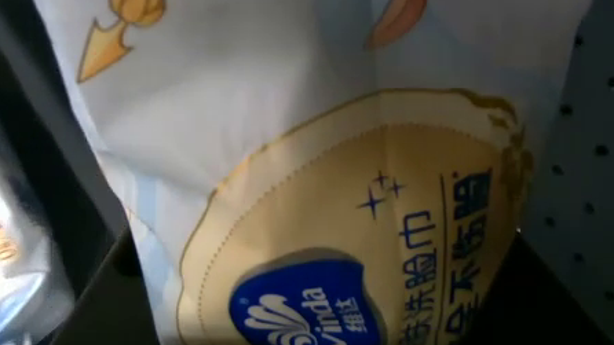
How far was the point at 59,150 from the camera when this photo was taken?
0.918ft

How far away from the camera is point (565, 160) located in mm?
245

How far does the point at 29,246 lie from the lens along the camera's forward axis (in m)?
0.169

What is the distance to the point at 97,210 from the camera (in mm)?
276

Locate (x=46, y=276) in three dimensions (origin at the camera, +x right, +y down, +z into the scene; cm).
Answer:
(-10.2, 4.1, 16.8)

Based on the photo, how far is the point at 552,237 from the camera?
271mm

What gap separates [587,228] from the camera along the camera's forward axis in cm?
25.5

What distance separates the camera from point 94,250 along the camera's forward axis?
26.8 centimetres

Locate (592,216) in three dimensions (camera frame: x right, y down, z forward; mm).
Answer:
(150, 23, 250)

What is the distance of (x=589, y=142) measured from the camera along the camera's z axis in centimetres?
23.3

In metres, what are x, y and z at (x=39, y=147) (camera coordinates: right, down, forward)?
(-0.172, -0.016, 0.276)

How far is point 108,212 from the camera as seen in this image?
27.8cm
